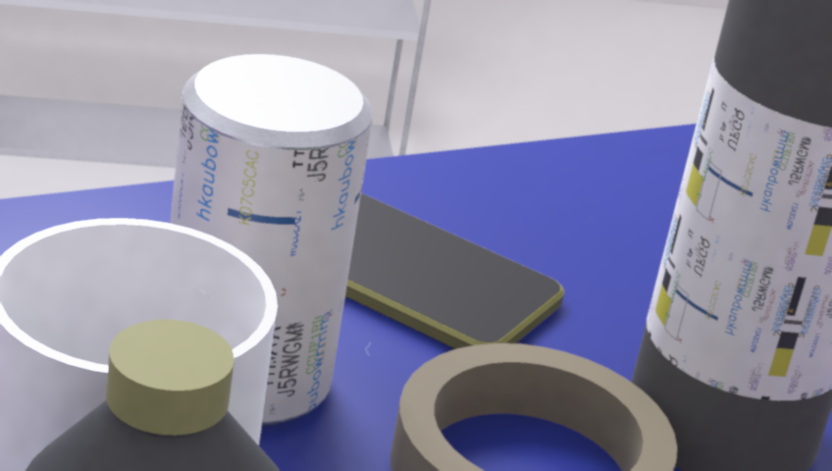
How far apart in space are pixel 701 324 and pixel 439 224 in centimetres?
18.9

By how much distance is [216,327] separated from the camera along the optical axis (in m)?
0.559

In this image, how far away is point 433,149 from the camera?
2.634m

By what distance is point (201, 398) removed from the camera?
42.7 cm

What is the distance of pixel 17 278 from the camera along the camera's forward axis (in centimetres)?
53.1

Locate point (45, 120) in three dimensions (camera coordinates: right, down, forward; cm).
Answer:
(-51.5, -16.0, 250.8)

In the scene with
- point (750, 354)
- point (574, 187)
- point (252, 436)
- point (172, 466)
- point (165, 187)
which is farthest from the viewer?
point (574, 187)

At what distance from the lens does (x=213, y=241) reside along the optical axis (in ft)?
1.798

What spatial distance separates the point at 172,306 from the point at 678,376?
0.201 metres

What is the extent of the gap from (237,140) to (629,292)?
245 millimetres

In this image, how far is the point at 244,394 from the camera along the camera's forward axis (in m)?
0.510

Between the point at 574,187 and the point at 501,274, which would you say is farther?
the point at 574,187

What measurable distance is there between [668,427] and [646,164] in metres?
0.259

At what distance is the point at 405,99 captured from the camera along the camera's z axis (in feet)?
9.068

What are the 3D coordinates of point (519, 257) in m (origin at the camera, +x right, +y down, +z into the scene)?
(0.046, 0.010, 0.794)

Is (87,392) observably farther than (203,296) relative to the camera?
No

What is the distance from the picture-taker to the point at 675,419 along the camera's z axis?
0.670m

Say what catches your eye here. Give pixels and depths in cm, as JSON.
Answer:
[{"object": "can", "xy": [280, 199], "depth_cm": 60.6}]
